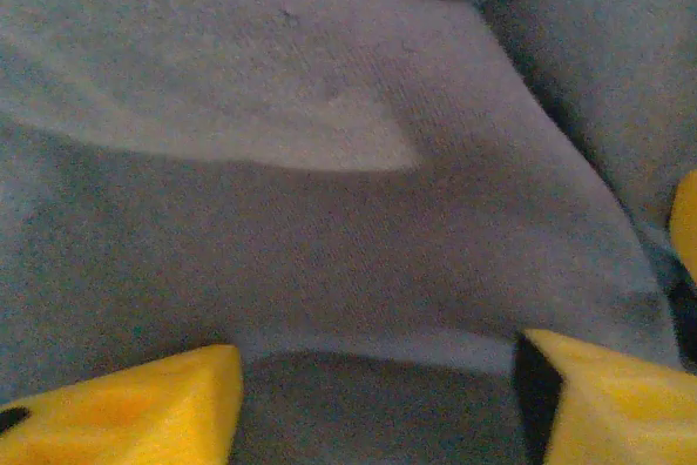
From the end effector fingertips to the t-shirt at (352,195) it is 33 mm.
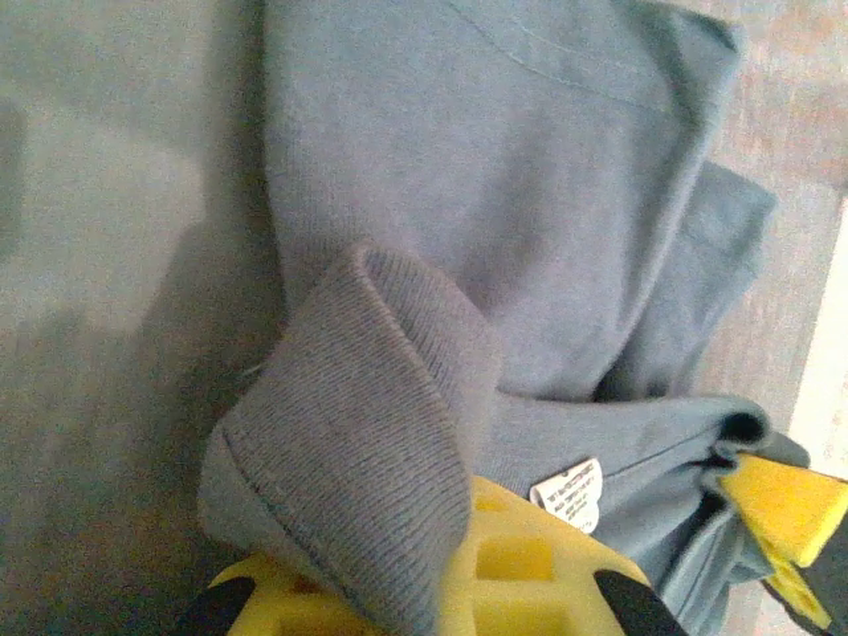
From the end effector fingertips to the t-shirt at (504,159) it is 79 mm.
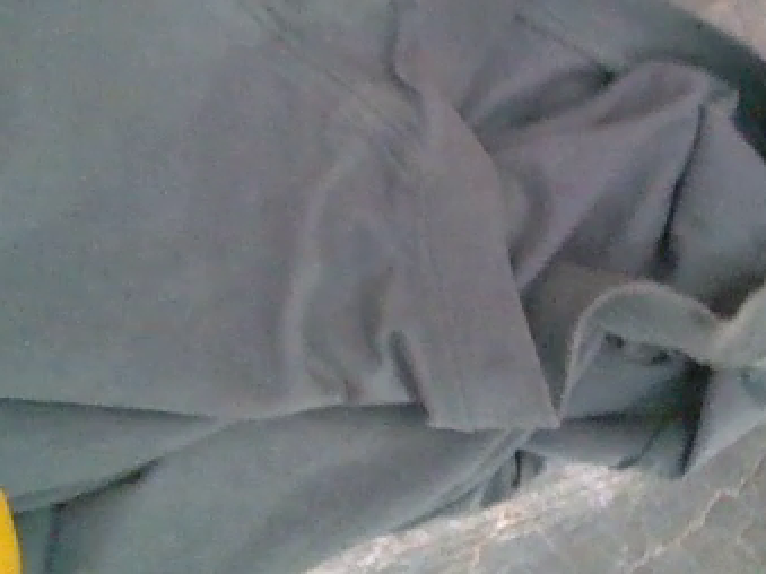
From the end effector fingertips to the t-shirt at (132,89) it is 177 mm.
